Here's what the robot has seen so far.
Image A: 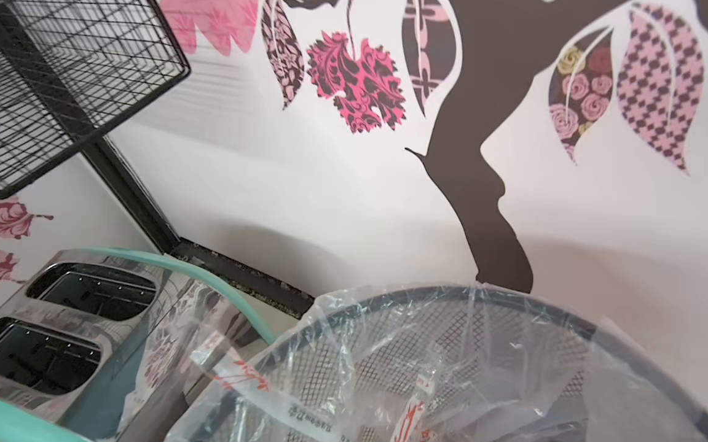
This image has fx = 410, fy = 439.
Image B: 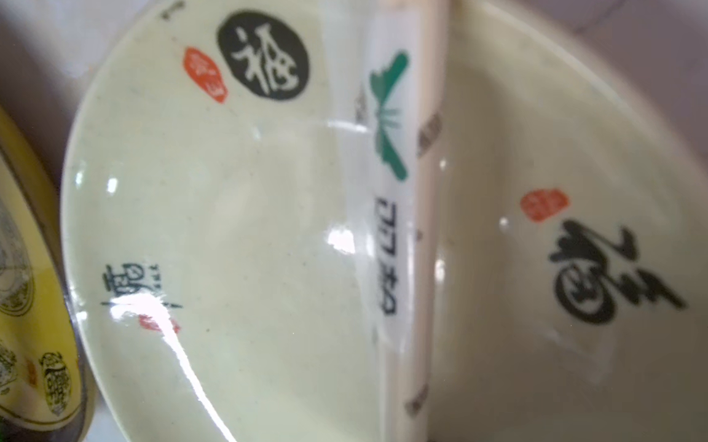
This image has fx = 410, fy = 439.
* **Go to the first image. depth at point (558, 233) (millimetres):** 291
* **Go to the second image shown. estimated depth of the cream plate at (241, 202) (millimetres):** 100
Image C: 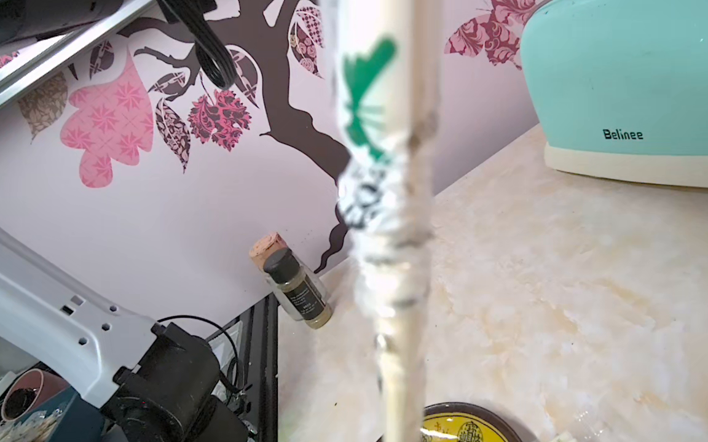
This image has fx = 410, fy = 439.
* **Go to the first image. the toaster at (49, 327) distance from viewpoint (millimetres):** 369
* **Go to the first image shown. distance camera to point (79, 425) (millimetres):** 302
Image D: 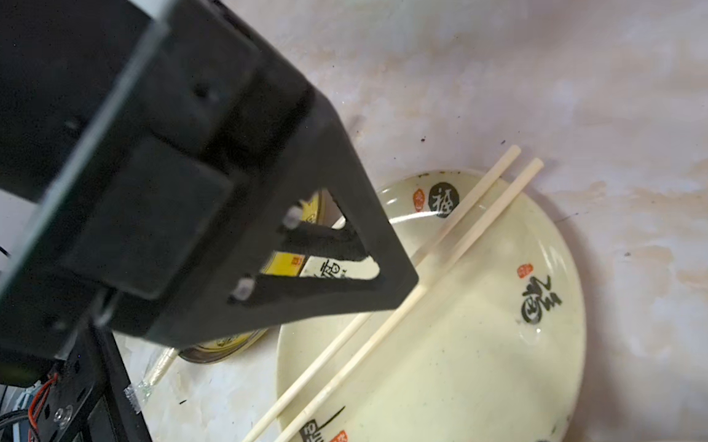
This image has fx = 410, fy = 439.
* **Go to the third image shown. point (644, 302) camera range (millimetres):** 305
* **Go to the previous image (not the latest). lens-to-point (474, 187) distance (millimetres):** 619
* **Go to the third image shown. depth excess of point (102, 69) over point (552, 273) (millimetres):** 221
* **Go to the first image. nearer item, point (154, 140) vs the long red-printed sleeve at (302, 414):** long red-printed sleeve at (302, 414)
